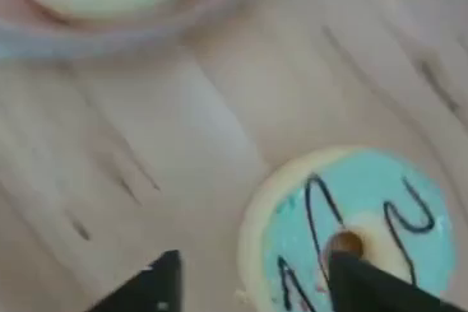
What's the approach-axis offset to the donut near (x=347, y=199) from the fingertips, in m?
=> 0.045 metres more.
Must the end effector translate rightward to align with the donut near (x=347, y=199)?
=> yes
